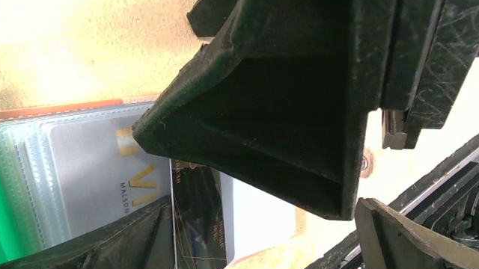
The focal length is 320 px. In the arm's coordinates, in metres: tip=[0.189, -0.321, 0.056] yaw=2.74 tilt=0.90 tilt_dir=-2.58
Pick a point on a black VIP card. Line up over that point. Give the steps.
Black VIP card: pixel (199, 228)
Spot straight below the gripper: (237, 188)
Offset right in the picture: about -0.025 m
Offset up in the picture: about -0.015 m
Picture right, in the arm's axes = (cos(yaw), sin(yaw)) = (cos(2.74), sin(2.74)) = (-0.920, 0.391)
Picture up, in the arm's axes = (-sin(yaw), cos(yaw)) = (-0.391, -0.920)
Move = offset right * picture right + offset up * picture up = -0.025 * (-0.920, 0.391) + (-0.015) * (-0.391, -0.920) = (0.029, 0.004) m
Goal = tip + move = (0.189, -0.321) + (0.029, 0.004) = (0.218, -0.317) m
Length of the move = sqrt(0.029^2 + 0.004^2) = 0.029 m
Lined up before moving (within 0.02 m)? 0.029 >= 0.02, so no
